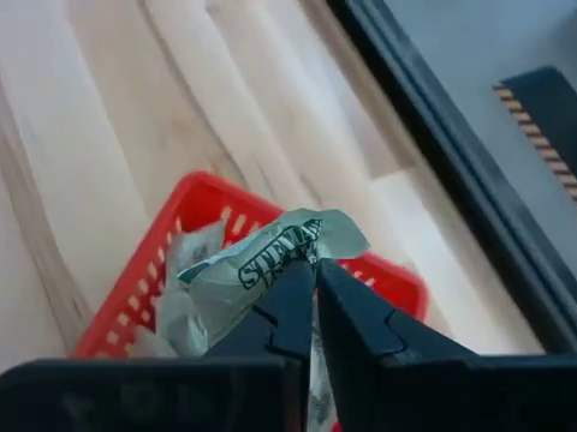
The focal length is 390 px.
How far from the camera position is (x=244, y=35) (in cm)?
26.8

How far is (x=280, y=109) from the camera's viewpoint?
0.25m

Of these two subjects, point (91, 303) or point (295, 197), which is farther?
point (295, 197)

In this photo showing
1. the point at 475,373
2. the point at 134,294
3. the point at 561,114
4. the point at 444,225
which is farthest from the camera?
the point at 561,114

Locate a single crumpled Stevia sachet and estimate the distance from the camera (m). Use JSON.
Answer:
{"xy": [268, 267], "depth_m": 0.102}

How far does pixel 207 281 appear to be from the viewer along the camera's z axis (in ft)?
0.34

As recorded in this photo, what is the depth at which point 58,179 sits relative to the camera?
195 millimetres

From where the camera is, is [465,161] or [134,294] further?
[465,161]

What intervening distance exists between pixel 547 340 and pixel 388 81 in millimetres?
197

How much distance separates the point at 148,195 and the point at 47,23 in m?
0.13

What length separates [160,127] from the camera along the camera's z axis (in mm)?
223

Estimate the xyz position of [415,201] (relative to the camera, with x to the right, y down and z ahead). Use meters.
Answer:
(0.082, -0.010, 0.255)

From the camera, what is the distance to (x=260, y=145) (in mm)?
237

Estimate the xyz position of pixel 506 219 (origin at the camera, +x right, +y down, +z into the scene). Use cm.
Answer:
(13.8, 0.2, 24.8)

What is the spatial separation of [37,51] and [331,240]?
0.704 feet

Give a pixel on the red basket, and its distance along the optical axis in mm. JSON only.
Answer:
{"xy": [149, 294], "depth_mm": 150}

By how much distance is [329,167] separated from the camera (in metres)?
0.25

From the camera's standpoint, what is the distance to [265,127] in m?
0.24

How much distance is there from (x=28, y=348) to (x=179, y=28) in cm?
20.5
